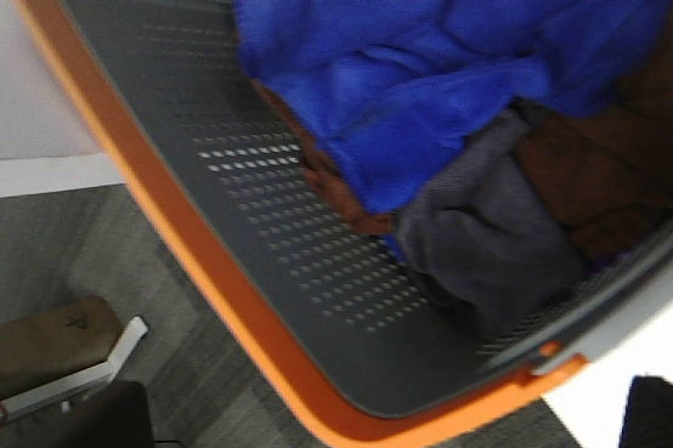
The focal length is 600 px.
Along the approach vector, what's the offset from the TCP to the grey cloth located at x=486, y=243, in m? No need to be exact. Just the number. 0.23
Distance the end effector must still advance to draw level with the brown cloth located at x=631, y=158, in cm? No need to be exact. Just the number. 23
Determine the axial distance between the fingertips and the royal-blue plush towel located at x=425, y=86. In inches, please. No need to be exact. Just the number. 10
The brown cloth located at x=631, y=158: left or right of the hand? right
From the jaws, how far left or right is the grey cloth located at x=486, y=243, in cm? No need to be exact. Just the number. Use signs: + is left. -6
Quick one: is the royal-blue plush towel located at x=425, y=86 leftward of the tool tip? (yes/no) no
